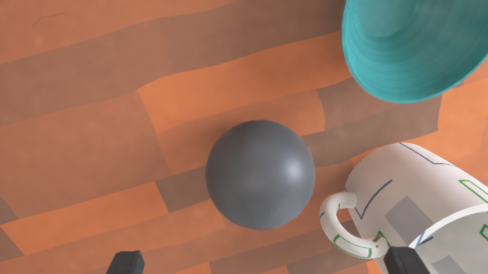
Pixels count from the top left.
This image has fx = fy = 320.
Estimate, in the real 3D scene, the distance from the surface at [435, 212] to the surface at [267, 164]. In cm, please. 8.8
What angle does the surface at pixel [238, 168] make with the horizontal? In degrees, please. 50
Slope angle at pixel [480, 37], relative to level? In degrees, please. 64
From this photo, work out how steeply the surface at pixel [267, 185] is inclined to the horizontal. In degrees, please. 24
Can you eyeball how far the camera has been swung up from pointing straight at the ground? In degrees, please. 31
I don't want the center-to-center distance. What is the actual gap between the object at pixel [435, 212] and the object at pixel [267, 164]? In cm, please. 2.1
